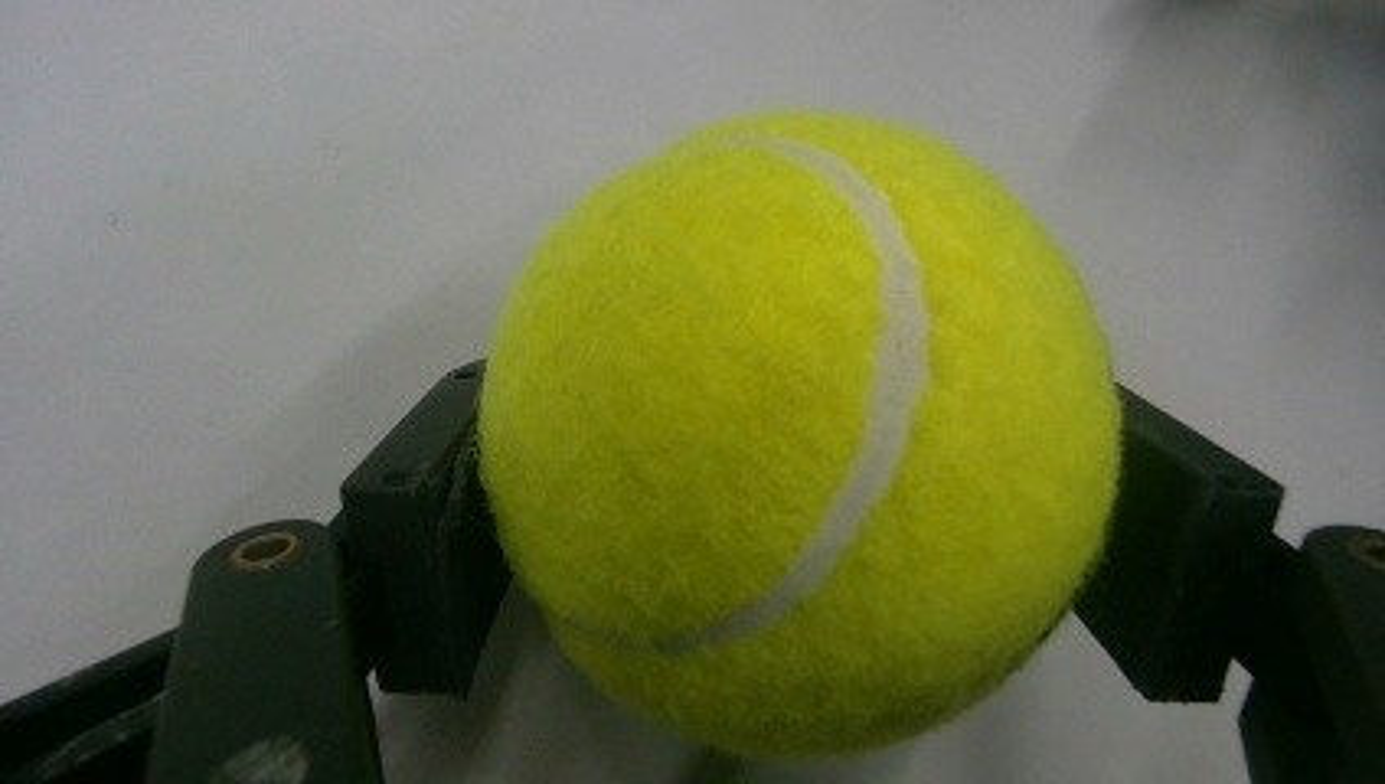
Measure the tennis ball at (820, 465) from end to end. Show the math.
Actual size ≈ 4.7 cm
Opposite edges: (634, 170), (971, 703)
Size in the image = √((971 − 634)² + (703 − 170)²) = 631 px
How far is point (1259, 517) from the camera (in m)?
0.069
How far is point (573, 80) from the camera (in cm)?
14.2
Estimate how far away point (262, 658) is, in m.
0.054
